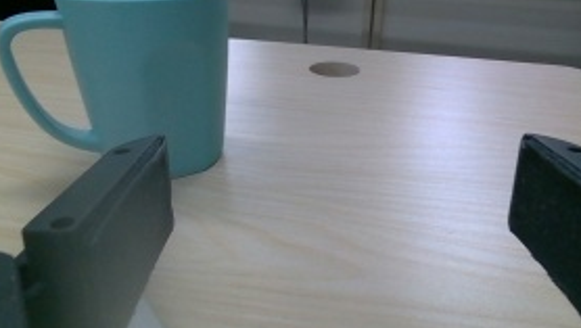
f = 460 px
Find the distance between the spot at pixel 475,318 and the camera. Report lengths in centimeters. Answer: 17 cm
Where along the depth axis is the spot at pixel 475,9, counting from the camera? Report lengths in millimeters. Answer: 1275 mm
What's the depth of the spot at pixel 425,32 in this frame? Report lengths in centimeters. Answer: 138 cm
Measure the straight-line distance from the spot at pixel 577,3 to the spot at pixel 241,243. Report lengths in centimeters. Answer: 130 cm
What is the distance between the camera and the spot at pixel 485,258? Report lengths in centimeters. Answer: 20 cm
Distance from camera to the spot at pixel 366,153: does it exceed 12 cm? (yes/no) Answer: yes
